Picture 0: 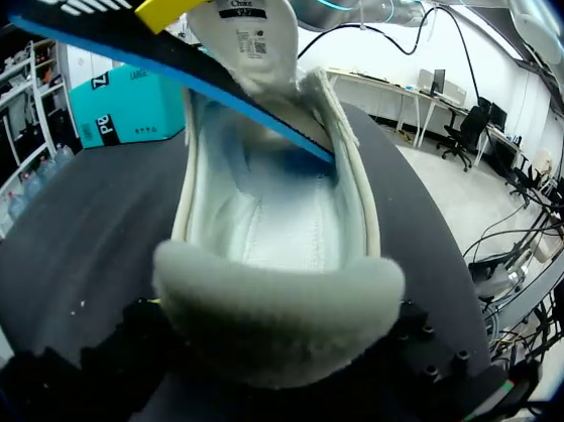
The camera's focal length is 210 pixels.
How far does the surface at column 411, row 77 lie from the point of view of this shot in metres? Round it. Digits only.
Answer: 2.3
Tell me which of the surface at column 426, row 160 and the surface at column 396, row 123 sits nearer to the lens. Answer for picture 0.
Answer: surface at column 426, row 160
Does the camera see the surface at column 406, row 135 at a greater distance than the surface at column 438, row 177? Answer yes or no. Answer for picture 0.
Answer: Yes.
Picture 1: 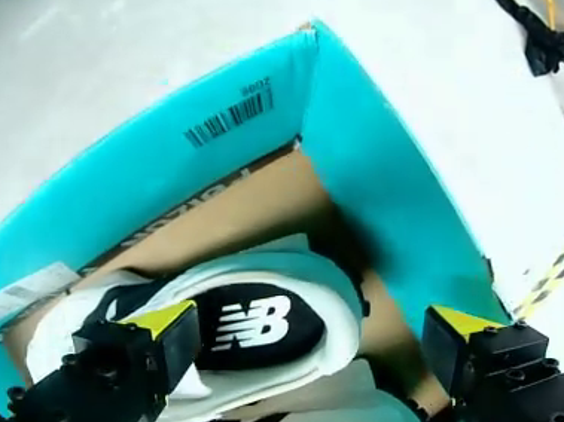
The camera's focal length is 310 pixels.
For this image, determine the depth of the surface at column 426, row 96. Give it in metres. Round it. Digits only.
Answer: 1.1
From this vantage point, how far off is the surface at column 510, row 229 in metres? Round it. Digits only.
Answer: 1.0
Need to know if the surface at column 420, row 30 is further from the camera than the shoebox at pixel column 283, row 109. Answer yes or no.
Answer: Yes.
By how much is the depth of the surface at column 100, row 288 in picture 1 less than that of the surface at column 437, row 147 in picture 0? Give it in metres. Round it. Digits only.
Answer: 2.3
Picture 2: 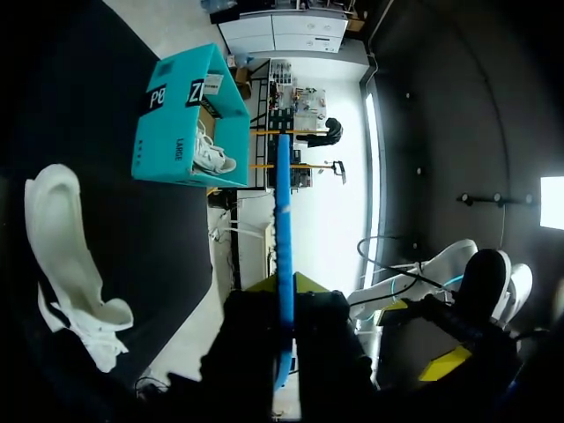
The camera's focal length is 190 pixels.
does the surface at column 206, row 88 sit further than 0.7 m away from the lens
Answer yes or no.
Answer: No.
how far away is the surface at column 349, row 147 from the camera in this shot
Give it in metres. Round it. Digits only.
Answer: 3.1
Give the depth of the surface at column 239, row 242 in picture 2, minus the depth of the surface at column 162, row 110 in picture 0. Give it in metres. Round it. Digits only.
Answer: 3.0
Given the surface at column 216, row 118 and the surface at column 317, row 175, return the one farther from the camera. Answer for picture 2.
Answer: surface at column 317, row 175
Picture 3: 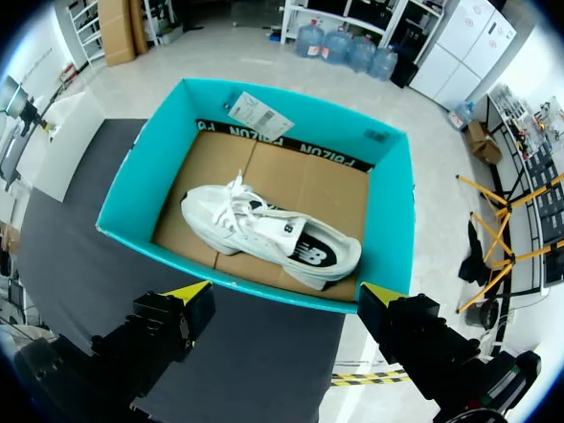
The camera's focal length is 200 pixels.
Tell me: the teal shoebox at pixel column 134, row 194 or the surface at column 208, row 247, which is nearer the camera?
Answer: teal shoebox at pixel column 134, row 194
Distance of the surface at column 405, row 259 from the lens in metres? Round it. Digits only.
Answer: 0.2
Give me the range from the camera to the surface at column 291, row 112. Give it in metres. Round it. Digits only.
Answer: 0.3
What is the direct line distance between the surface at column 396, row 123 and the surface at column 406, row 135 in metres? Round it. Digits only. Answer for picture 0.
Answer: 0.4
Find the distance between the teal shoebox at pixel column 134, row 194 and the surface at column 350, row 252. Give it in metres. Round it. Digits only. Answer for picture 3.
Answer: 0.3
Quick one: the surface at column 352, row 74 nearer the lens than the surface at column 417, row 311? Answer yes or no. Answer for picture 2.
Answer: No.
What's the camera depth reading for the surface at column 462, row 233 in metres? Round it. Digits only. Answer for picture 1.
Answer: 0.1
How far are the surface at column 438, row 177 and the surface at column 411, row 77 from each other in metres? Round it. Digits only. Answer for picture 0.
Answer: 1.7
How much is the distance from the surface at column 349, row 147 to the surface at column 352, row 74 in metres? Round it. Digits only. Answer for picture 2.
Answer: 1.6
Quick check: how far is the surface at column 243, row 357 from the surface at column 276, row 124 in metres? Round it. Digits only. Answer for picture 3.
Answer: 0.4
